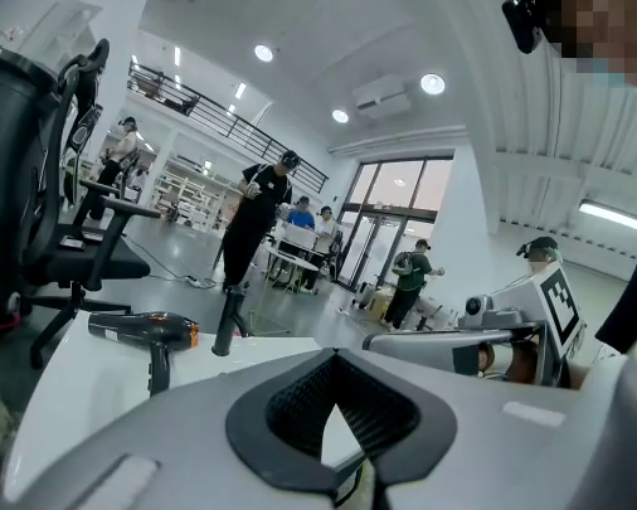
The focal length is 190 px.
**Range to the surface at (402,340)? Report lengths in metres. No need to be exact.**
Roughly 0.11 m

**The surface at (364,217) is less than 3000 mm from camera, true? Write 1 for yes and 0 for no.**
0

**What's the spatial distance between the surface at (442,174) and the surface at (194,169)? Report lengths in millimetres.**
Roughly 6518 mm

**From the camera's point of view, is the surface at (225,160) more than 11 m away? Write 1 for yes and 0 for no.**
0

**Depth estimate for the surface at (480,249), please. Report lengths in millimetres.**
Roughly 2784 mm

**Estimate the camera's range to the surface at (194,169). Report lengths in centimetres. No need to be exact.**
Roughly 454 cm

